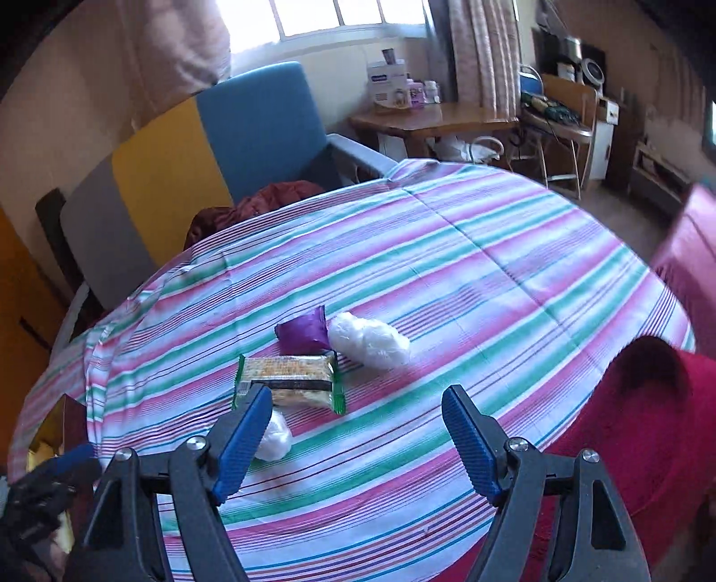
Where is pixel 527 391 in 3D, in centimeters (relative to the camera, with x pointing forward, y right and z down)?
(20.5, 15.3, 7.0)

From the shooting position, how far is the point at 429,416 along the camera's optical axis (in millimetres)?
214

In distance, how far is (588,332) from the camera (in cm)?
22.0

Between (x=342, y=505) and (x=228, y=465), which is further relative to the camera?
(x=342, y=505)

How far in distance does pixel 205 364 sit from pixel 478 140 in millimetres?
938

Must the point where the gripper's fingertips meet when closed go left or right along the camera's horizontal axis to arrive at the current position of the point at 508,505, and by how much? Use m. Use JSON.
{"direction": "right", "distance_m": 0.036}

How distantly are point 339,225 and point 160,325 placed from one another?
13.14 inches

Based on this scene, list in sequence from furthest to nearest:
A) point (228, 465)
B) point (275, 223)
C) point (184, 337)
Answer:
point (275, 223), point (184, 337), point (228, 465)

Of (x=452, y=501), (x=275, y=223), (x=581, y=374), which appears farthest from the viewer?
(x=275, y=223)

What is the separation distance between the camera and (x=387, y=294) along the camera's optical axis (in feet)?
1.03

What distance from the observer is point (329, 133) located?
103.7 cm

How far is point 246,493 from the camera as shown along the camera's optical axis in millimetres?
192

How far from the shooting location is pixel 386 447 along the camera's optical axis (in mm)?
205

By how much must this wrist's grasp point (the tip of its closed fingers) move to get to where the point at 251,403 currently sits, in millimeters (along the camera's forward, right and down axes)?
(-31, -42, -1)

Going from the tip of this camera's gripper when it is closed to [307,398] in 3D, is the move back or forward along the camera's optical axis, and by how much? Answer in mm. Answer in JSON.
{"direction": "forward", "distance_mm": 97}

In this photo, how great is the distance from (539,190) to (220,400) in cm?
62.2

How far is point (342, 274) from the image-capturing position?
35.0cm

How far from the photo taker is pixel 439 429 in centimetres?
20.5

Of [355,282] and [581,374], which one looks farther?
[355,282]

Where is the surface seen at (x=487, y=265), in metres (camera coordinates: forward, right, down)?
(0.312, 0.164, -0.059)

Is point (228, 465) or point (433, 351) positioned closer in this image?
point (228, 465)

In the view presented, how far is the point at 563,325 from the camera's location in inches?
9.25

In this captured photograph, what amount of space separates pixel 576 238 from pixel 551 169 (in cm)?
154.3

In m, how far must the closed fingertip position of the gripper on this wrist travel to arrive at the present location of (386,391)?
0.12

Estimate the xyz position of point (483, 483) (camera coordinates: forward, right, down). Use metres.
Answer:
(0.067, 0.040, 0.053)

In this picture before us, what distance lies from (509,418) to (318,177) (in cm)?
91.6

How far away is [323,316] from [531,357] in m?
0.21
